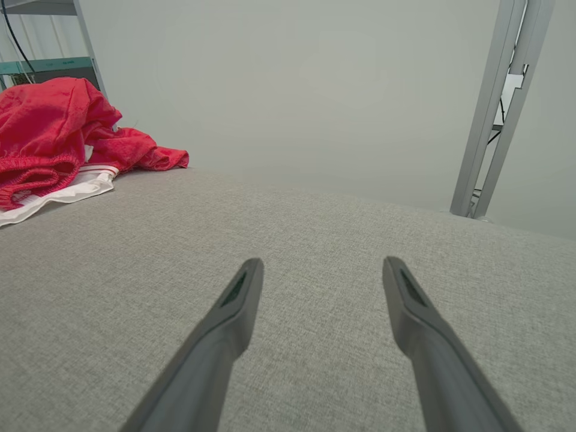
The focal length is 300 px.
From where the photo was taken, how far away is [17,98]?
36.4cm

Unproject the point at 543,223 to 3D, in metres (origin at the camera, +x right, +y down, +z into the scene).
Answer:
(0.467, 0.012, 0.491)

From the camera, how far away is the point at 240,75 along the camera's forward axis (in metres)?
0.68

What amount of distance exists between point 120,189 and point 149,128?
0.60 meters

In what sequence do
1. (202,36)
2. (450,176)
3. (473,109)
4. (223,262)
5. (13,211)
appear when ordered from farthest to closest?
(202,36), (450,176), (473,109), (13,211), (223,262)

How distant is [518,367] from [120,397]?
190mm

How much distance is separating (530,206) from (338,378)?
56.1cm

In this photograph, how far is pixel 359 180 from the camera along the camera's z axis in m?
0.64

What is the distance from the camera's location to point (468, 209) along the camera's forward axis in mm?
554

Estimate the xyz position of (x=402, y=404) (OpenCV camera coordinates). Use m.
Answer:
(0.050, 0.082, 0.118)

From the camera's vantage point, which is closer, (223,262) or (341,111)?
(223,262)

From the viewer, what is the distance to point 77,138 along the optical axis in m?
0.37

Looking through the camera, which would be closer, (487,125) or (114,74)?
(487,125)

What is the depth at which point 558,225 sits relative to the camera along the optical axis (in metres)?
0.48

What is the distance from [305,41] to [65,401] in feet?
2.04

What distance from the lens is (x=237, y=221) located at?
0.28 meters

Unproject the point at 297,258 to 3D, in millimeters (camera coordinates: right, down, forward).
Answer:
(7, 32, 220)

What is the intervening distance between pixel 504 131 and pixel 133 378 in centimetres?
59.7

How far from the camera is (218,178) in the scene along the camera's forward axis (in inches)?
16.77

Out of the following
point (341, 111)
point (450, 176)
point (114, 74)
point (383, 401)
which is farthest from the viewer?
point (114, 74)

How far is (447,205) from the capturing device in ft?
1.85

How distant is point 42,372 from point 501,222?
0.66 m

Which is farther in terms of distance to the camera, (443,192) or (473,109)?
(443,192)
